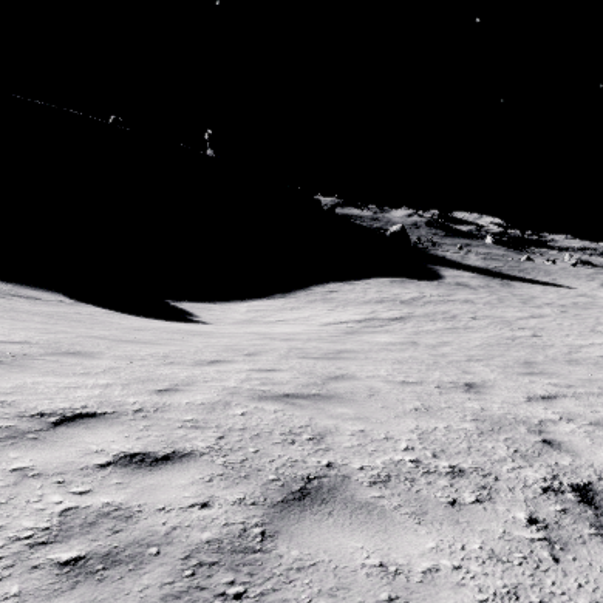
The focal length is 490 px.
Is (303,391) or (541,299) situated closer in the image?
(303,391)

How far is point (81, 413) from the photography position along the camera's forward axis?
4335 millimetres

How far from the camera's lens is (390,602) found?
85.8 inches

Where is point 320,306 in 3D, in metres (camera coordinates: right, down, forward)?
(1.27, 0.45, 30.83)

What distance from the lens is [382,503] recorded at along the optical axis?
318 centimetres

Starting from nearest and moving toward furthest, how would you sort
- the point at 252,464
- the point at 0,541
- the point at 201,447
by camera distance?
the point at 0,541
the point at 252,464
the point at 201,447

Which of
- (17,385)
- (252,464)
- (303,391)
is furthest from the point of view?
(303,391)

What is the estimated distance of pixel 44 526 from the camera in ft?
8.30

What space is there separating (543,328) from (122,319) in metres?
16.8

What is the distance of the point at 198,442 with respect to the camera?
12.9 ft

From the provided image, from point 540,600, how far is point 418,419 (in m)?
3.04

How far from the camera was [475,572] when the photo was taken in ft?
8.13

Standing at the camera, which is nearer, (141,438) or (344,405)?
(141,438)

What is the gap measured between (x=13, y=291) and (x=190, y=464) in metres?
22.8

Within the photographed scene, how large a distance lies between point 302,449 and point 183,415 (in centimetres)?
124

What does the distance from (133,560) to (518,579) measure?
191cm

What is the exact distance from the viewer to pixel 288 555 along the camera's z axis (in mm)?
2472

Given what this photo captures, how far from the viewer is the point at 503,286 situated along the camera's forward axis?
175ft

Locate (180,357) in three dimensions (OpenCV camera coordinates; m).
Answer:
(-2.03, 0.99, 8.46)

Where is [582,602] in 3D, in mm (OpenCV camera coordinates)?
(1368, 1470, 2310)

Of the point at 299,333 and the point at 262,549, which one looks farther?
the point at 299,333

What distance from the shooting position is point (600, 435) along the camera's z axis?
5.39m

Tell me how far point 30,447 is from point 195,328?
13836 millimetres
